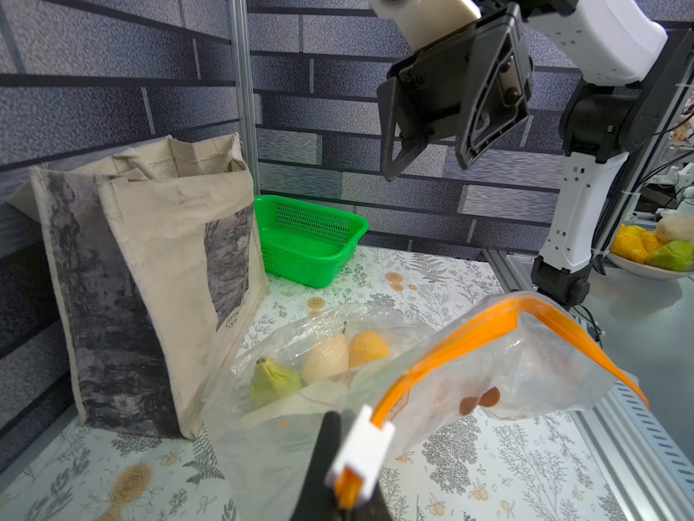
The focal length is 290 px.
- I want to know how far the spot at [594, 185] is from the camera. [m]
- Depth: 0.461 m.
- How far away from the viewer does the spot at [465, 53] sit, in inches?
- It's roughly 8.3 in from the lens.
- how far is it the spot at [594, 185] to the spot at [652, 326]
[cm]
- About 42.1 cm, straight-line.
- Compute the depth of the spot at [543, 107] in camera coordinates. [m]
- Close to 0.739 m.
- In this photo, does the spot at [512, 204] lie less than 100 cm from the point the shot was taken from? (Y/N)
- Y
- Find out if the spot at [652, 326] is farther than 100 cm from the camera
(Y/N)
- N
